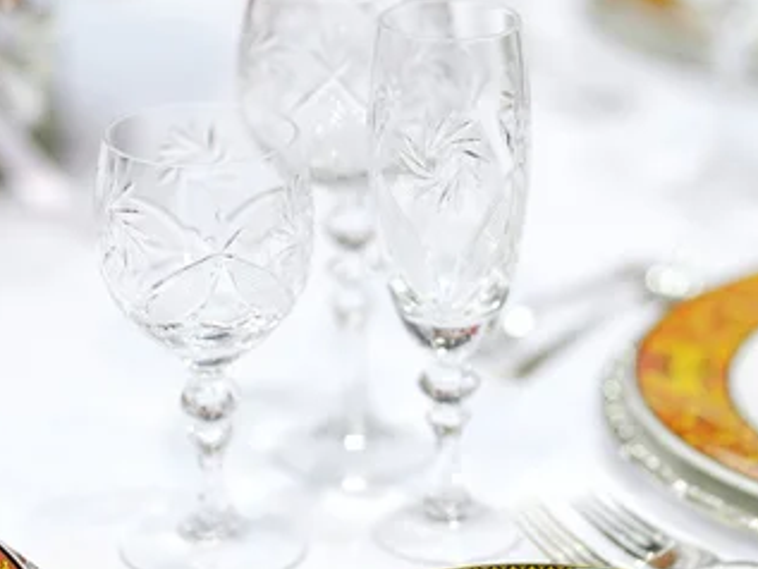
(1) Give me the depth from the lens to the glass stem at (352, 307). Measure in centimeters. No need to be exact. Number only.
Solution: 112
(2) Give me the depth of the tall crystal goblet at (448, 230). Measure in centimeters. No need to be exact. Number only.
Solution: 99
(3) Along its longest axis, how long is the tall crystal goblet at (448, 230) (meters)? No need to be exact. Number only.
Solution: 0.19
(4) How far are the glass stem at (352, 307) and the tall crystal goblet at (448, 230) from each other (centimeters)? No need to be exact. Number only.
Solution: 13
